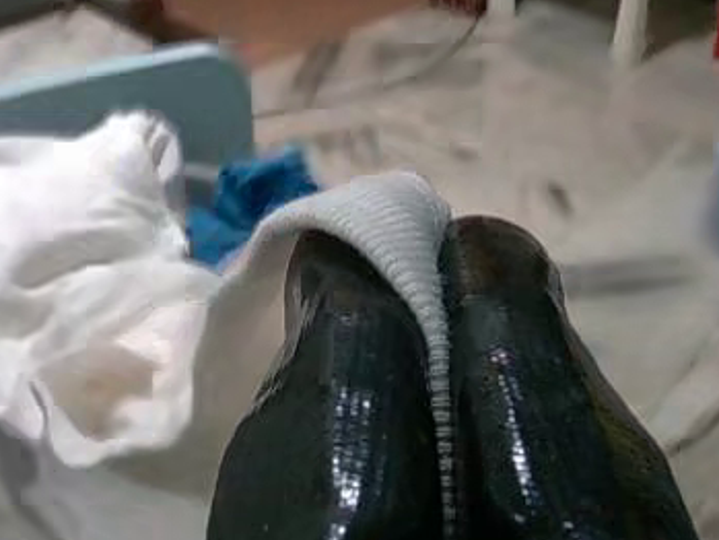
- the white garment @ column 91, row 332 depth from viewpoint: 334 millimetres
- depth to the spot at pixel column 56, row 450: 298 millimetres
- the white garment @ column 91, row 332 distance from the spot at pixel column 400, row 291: 281 millimetres
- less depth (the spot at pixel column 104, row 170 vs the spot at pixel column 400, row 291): The spot at pixel column 400, row 291
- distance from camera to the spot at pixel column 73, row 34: 1190 millimetres
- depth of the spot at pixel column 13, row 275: 361 millimetres
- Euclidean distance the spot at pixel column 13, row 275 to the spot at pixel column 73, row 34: 937 millimetres
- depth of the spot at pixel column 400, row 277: 78 millimetres
